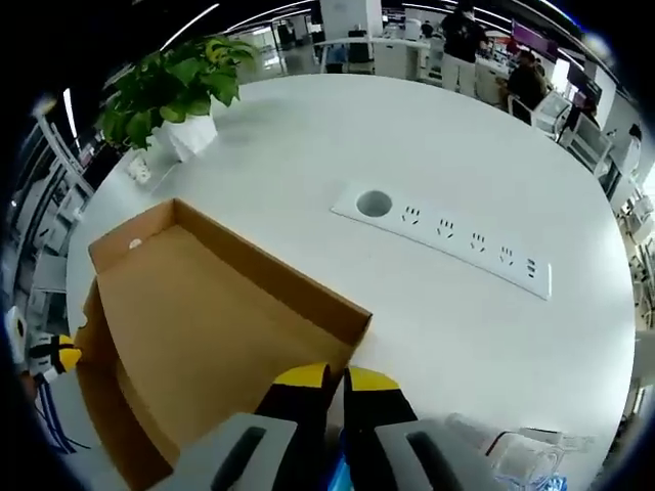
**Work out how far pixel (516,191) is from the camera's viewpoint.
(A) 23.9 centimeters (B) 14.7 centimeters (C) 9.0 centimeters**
A

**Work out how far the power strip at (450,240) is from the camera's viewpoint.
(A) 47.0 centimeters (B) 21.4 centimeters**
B

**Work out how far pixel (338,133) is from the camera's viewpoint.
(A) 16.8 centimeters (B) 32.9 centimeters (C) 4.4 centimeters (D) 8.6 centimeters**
B

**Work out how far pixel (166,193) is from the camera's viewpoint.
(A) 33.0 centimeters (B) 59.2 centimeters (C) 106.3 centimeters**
A

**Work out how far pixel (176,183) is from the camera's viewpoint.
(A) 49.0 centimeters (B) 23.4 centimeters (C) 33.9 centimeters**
C

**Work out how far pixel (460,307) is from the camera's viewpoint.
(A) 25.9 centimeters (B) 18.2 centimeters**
B

